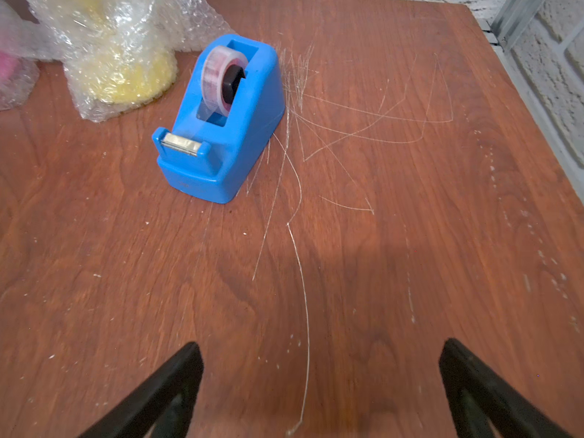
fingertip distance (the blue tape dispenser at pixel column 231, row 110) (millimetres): 156
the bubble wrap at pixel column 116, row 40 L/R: left
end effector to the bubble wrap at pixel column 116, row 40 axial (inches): 5.8
